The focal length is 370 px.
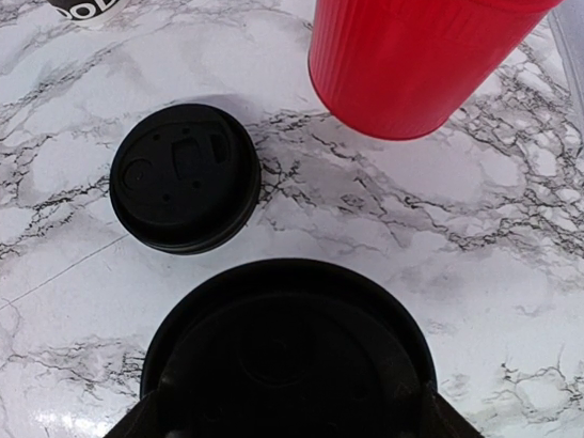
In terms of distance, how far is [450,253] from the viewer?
0.21 meters

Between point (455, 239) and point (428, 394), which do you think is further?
point (455, 239)

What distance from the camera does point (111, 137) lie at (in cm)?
21.9

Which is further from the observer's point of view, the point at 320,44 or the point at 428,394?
the point at 320,44

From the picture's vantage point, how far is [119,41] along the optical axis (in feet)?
0.76

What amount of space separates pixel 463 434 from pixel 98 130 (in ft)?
0.82

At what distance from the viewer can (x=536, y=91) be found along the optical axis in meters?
0.23

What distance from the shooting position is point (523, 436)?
0.636 ft

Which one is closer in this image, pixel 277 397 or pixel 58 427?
pixel 277 397

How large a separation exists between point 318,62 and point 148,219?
0.13 metres

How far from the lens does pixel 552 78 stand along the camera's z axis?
0.24 metres

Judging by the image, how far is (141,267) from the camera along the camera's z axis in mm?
206

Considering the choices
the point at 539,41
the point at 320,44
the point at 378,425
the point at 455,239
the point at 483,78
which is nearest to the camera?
the point at 378,425

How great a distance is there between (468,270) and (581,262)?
105mm

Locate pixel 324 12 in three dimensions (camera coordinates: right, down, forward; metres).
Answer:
(0.016, -0.099, 0.158)

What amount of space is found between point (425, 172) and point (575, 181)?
5.30 inches

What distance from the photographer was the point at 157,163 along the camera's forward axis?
189 mm

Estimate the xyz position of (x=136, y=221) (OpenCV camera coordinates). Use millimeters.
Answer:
(-84, 1, 187)

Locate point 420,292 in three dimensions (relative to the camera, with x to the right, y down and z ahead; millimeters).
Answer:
(77, 43, 208)

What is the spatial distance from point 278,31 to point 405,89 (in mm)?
118

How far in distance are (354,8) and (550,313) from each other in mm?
229

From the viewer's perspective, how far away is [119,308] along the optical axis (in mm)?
202

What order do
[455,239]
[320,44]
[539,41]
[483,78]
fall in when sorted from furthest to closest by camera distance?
[539,41], [455,239], [320,44], [483,78]
